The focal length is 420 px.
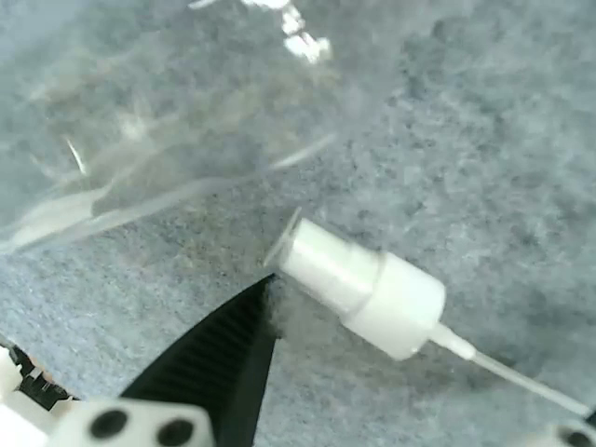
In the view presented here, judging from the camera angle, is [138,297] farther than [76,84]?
Yes

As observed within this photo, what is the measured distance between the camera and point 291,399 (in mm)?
162

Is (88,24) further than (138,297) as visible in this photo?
No

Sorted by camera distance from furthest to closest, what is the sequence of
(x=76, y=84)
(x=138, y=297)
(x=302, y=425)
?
1. (x=302, y=425)
2. (x=138, y=297)
3. (x=76, y=84)

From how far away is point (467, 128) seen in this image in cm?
9.1

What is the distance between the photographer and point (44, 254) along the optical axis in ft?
0.48

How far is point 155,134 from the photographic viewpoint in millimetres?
108

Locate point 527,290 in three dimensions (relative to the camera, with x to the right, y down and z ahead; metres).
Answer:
(0.059, 0.017, 0.109)

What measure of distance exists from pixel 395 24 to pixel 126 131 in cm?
7.1

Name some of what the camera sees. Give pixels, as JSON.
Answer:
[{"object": "blurred clear bottle", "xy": [141, 141]}]

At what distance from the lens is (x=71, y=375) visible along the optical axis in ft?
0.62

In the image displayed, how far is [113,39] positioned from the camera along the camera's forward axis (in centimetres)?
9.8

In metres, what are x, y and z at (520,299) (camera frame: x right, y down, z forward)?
(0.058, 0.020, 0.111)

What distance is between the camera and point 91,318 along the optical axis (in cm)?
16.2

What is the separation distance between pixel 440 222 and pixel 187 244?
7.4 centimetres

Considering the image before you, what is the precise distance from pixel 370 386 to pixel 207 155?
96 millimetres

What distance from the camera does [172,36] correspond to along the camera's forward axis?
3.66 inches

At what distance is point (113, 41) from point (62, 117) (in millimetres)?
28
